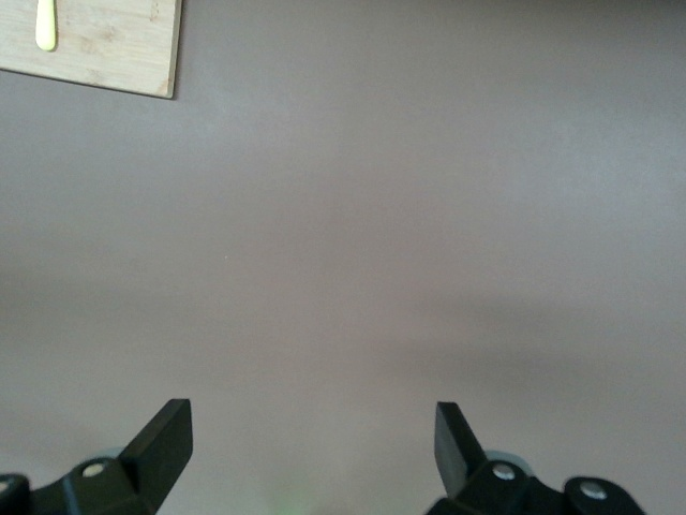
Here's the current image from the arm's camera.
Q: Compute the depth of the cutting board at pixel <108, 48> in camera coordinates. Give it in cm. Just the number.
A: 53.6
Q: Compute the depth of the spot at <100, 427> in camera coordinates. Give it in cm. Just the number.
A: 65.4
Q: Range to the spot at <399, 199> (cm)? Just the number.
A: 57.5
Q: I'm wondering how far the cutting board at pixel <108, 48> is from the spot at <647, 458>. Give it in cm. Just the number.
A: 98.0
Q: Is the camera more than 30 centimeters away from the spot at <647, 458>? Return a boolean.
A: true
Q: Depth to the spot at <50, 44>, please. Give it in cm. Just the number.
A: 53.4
